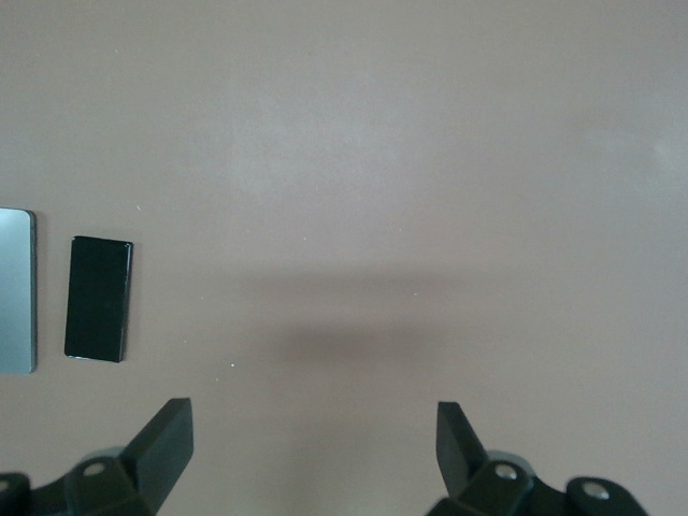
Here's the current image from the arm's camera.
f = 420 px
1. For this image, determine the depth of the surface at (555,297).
Looking through the camera, the surface at (555,297) is about 55.5 cm away.
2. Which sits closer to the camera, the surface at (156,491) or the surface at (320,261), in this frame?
When the surface at (156,491) and the surface at (320,261) are compared by distance to the camera, the closer is the surface at (156,491).
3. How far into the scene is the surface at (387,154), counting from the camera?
The distance between the lens and the surface at (387,154) is 52.3 cm.
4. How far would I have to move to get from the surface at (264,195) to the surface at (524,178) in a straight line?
The distance of the surface at (264,195) from the surface at (524,178) is about 33.2 cm.
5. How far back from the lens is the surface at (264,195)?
The surface at (264,195) lies at roughly 52.3 cm from the camera.
